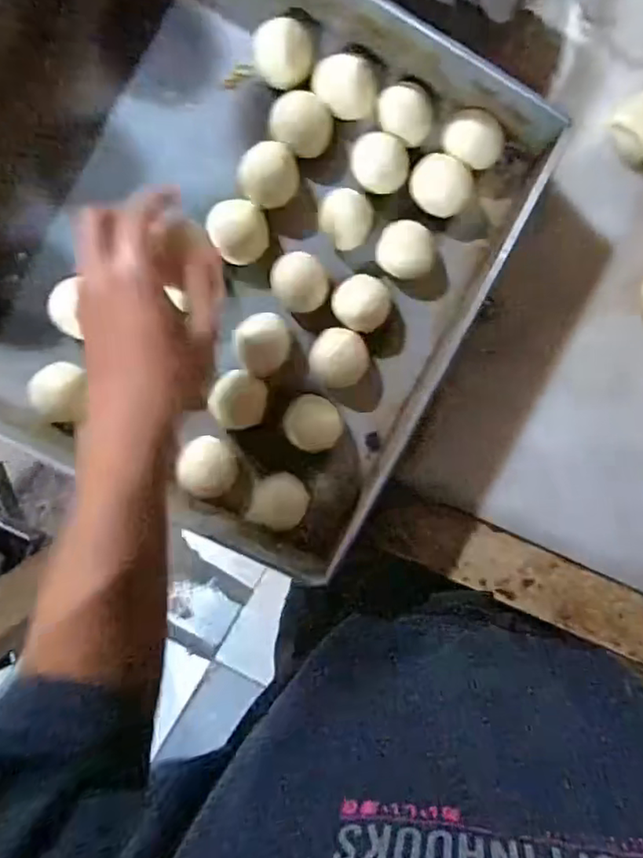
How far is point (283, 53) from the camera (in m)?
0.458
